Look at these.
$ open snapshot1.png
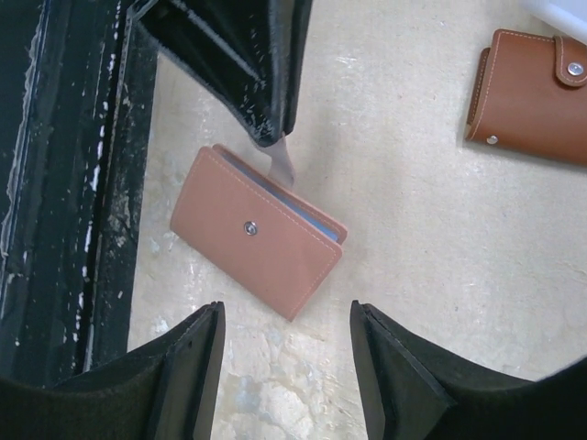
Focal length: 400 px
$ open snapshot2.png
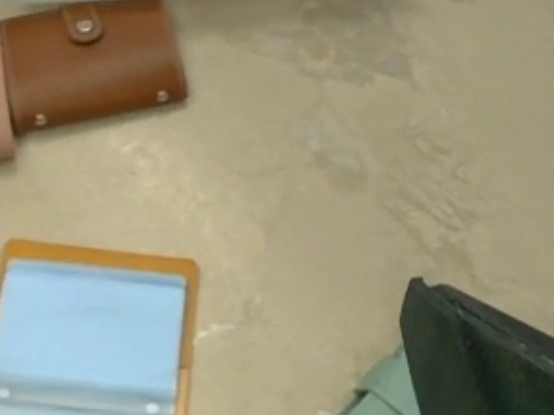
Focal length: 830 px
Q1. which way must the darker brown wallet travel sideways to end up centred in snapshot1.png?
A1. Left

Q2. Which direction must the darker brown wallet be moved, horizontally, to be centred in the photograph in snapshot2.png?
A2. Right

